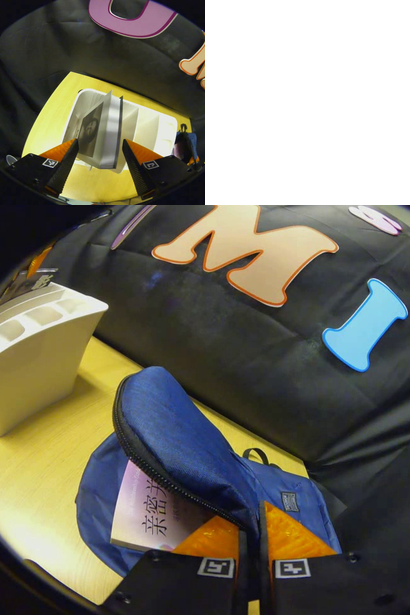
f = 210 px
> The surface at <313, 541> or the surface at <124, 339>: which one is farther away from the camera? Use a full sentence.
Comparing the surface at <124, 339> and the surface at <313, 541>, the more distant object is the surface at <124, 339>.
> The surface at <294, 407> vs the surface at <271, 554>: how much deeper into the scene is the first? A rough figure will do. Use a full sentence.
The surface at <294, 407> is farther from the camera than the surface at <271, 554> by 413 millimetres.
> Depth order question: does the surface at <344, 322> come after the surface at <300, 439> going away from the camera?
no
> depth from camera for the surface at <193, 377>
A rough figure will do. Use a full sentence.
The surface at <193, 377> sits 518 millimetres from the camera.
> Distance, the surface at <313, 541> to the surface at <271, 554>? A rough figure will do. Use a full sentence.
A straight line from the surface at <313, 541> to the surface at <271, 554> would be 25 millimetres long.
